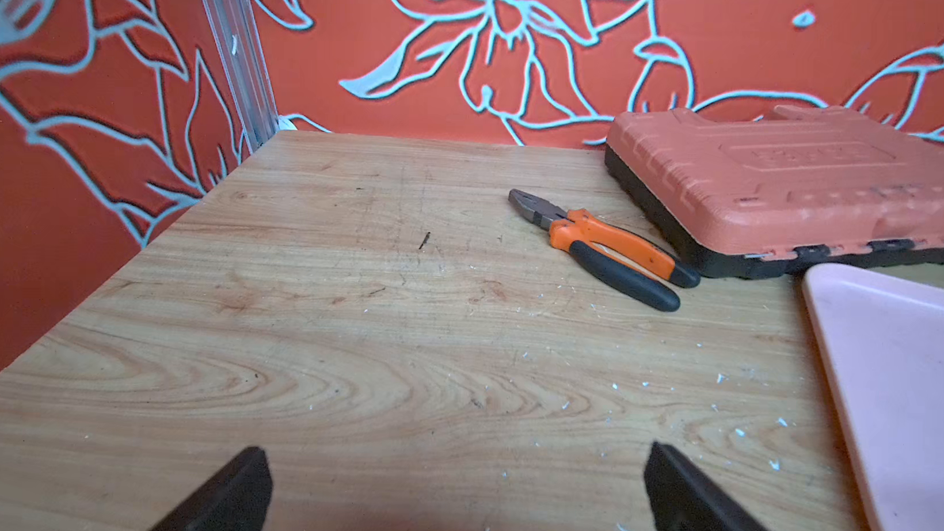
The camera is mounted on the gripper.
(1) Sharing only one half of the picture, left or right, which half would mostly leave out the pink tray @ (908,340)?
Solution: left
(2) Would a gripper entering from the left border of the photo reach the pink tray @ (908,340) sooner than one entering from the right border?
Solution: no
